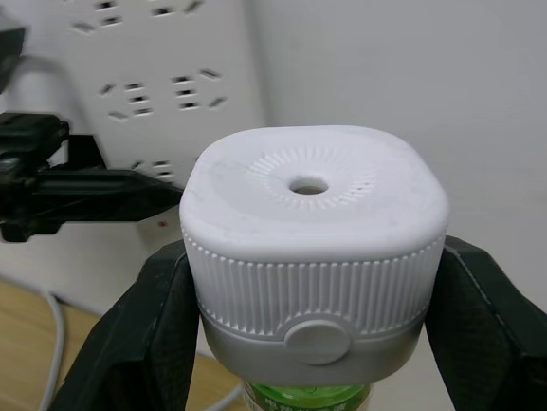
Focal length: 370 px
quick q: pixel (207, 174) under 4 cm from the cam? Write 1 for yes and 0 for no.
0
How far from the camera would you say pixel (136, 15) is?
About 16.8 cm
What distance separates pixel (392, 344) from the camera?
About 7.6 cm
Tell me the distance from the viewpoint to pixel (368, 236).
About 6.4 cm
Distance of pixel (368, 236) relative to pixel (207, 174)?
About 4.0 cm
I need to know which of pixel (270, 252) and pixel (256, 107) is farther from the camera.
Pixel (256, 107)
How far is pixel (84, 9) from where the picture was taken?
About 17.0 cm
